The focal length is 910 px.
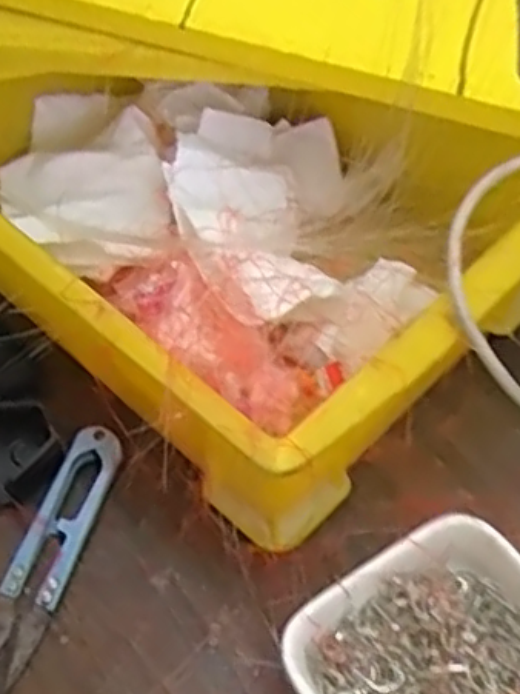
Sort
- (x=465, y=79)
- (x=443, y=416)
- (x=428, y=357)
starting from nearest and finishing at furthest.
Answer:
1. (x=428, y=357)
2. (x=465, y=79)
3. (x=443, y=416)

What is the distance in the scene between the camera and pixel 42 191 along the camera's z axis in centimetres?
37.6

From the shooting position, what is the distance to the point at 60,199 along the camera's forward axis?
374mm

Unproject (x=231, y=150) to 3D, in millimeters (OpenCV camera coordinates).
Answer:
(-12, -84, 388)

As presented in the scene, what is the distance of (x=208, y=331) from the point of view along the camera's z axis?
329mm

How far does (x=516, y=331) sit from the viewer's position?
372 mm

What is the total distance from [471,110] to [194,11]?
0.104m

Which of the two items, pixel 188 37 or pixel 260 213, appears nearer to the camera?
pixel 188 37

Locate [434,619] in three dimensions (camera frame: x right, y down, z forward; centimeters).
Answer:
(5.5, 8.6, 28.8)

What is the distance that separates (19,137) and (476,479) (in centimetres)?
25.5

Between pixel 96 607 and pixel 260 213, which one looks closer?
pixel 96 607

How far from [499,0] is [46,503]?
24.9 centimetres

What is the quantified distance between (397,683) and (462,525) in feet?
0.174

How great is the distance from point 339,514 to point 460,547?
0.050 m

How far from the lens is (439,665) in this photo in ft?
0.915

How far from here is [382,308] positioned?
1.076 ft

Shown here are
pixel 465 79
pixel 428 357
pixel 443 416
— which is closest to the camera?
pixel 428 357

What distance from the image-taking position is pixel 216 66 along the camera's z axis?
0.332 m

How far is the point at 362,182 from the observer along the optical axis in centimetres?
39.8

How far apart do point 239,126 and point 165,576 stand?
0.616 feet

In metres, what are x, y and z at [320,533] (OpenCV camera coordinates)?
(0.021, 0.066, 0.322)

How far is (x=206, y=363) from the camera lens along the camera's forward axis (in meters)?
0.329

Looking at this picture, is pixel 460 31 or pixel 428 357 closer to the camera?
pixel 428 357
